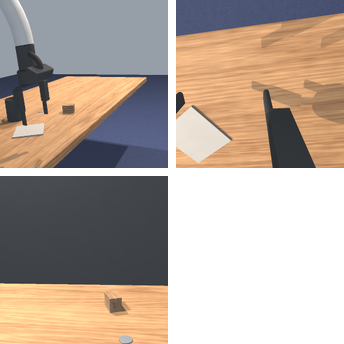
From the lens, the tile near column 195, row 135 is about 11.4 in away.
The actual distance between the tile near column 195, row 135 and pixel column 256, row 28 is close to 9.3 in.
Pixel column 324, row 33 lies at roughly 8.7 in from the camera.
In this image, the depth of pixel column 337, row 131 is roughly 11.3 in.
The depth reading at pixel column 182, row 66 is 9.5 in.
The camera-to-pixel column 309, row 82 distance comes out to 9.8 in.
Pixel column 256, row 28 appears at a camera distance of 8.6 in.
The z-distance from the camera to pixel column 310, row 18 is 8.4 in.
